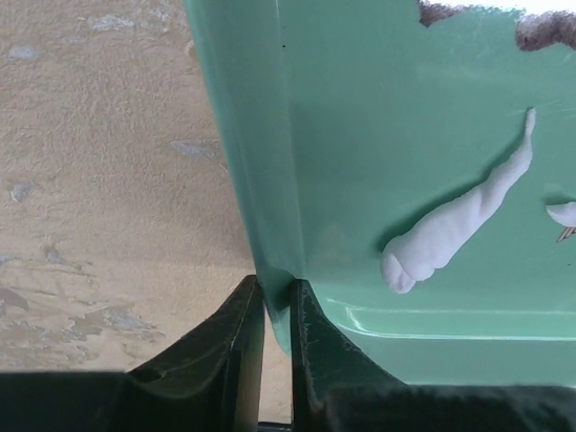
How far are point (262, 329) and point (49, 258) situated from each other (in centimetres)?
9.7

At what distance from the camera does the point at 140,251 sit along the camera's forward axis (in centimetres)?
15.7

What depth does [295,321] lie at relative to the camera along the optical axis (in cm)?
10.4

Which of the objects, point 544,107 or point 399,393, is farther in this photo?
point 544,107

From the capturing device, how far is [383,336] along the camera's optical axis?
17.4 cm

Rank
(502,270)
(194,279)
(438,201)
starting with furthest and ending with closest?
(194,279)
(502,270)
(438,201)

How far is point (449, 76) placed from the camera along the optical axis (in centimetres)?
9.2

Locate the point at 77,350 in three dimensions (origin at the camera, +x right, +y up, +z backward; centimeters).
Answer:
(-10.9, -7.0, -23.7)

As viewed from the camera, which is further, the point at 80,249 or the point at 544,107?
the point at 80,249

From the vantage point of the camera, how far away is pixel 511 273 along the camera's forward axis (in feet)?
0.471

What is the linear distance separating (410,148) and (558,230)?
0.055 metres

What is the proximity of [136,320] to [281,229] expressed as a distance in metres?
0.103

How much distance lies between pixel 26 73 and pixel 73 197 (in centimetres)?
4.3

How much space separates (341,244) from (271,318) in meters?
0.032

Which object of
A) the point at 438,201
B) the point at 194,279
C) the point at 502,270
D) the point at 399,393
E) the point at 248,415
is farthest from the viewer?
the point at 194,279

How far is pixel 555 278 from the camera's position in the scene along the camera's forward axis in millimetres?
144

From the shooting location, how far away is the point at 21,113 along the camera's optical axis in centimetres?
11.2

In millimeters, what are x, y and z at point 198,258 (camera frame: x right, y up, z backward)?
(-31, -15, -159)

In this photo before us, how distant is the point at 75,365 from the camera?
25.4 cm

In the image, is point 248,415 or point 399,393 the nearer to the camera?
point 399,393

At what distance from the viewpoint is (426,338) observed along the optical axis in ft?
0.571

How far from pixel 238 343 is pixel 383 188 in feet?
0.185

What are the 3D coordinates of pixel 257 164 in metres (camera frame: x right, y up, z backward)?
(-0.008, 0.013, -0.115)
